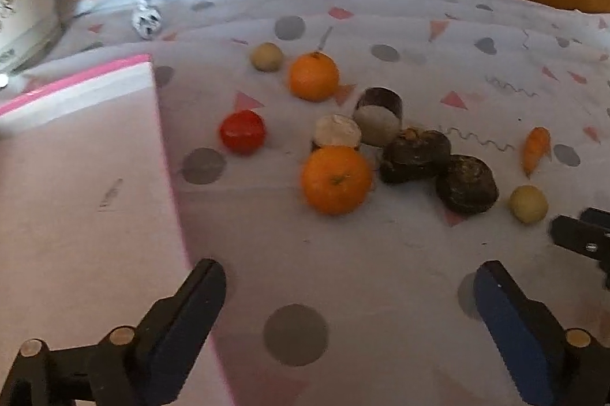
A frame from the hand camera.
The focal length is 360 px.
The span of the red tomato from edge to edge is 3 centimetres.
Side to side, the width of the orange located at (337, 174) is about 4 centimetres.
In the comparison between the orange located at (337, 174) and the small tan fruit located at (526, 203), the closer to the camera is the orange.
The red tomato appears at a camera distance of 21 centimetres.
